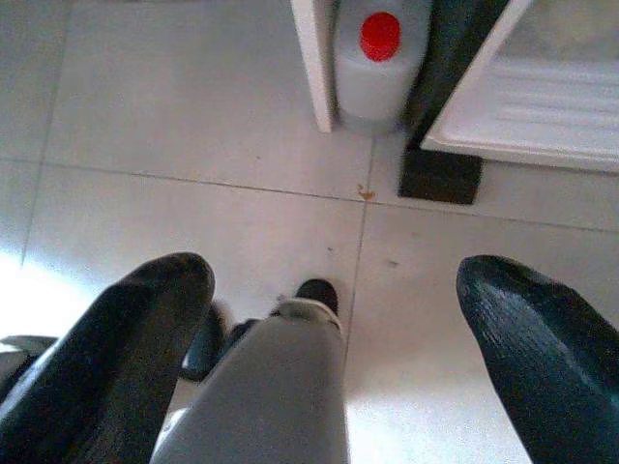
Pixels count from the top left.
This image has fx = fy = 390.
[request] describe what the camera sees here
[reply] Two dark gripper fingers over a pale tiled floor, with a red-capped bottle and part of a white unit at the top and a long grey shape at the bottom.
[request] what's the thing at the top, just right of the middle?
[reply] a whitish bottle with a red cap
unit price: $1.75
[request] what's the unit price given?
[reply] The unit price is $1.75.
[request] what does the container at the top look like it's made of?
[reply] translucent plastic
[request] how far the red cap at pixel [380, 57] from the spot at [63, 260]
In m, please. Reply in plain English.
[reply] Estimated: 0.598m.
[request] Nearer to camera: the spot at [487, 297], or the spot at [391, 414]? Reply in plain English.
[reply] That's the spot at [487, 297].
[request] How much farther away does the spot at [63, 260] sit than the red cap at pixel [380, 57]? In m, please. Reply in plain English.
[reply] Estimated 0.245m.
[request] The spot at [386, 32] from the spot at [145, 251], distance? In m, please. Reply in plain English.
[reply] My estimate is 0.491m.
